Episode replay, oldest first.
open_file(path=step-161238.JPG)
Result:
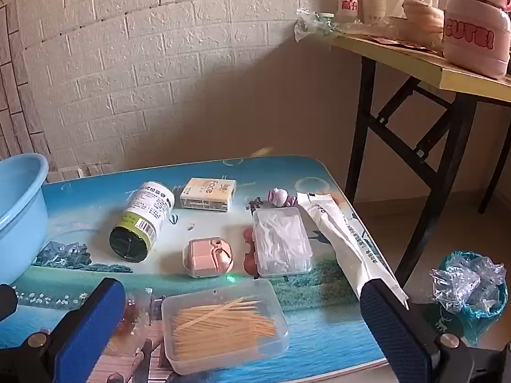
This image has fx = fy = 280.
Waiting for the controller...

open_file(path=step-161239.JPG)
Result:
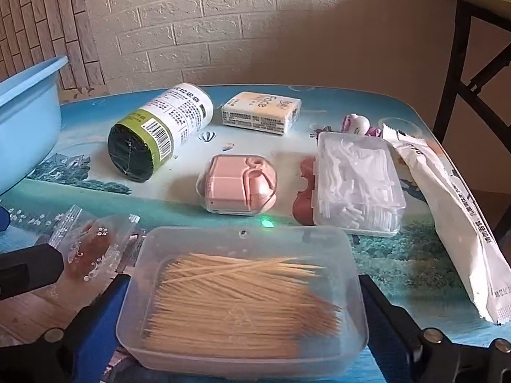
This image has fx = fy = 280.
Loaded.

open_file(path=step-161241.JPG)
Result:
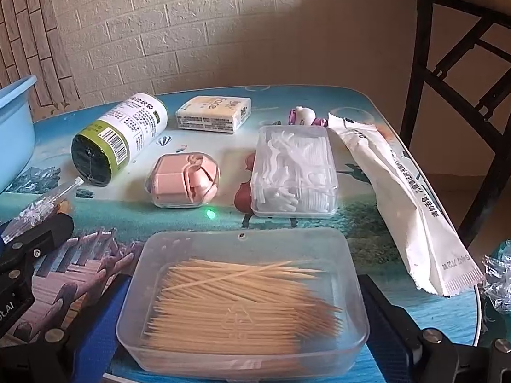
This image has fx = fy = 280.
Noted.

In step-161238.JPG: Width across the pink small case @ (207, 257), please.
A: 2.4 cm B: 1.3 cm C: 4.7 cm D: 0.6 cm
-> C
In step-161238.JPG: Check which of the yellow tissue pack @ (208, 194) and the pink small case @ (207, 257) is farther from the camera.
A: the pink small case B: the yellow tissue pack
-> B
